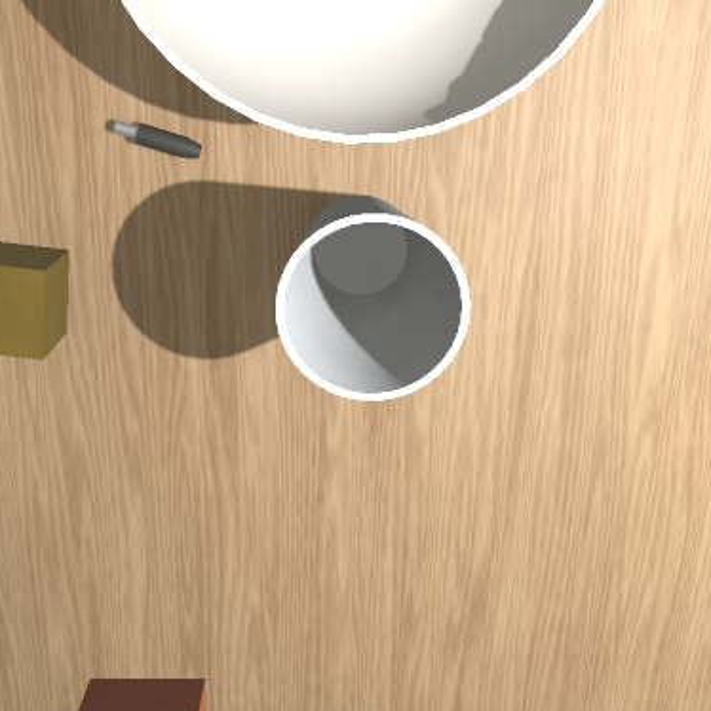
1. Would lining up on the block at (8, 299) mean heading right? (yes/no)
no
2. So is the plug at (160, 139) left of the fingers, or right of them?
left
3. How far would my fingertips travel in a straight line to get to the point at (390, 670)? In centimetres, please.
41.6 cm
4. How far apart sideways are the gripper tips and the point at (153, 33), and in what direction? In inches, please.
3.1 in to the left
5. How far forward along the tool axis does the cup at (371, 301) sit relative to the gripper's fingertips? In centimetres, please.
31.4 cm
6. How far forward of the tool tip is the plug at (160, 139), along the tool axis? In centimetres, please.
31.6 cm
